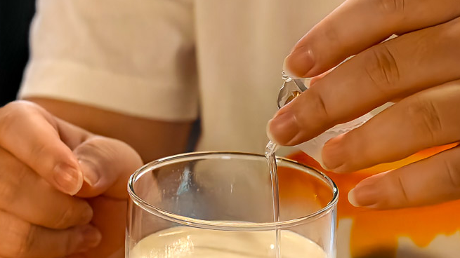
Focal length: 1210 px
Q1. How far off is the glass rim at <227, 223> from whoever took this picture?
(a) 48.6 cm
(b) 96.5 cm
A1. (a)

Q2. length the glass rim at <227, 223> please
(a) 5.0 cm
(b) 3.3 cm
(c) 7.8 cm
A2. (c)

